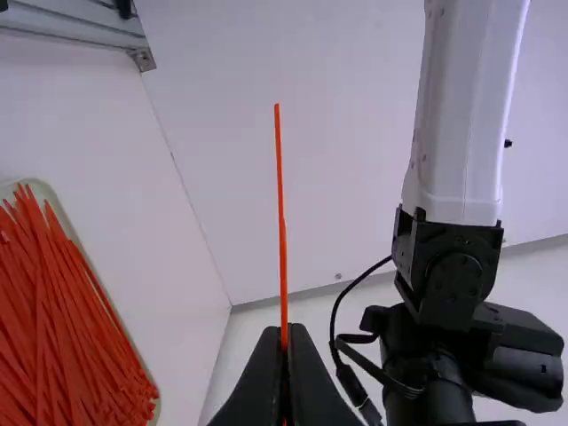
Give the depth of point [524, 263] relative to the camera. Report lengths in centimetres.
Approx. 84.0 centimetres.
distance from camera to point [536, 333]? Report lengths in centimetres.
Approx. 25.8 centimetres.
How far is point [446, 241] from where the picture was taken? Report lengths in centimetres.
Approx. 23.5 centimetres.
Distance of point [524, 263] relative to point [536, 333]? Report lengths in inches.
Approx. 27.7 inches.
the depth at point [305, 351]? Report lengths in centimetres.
Approx. 7.5 centimetres.
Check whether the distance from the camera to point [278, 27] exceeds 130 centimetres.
Nope.
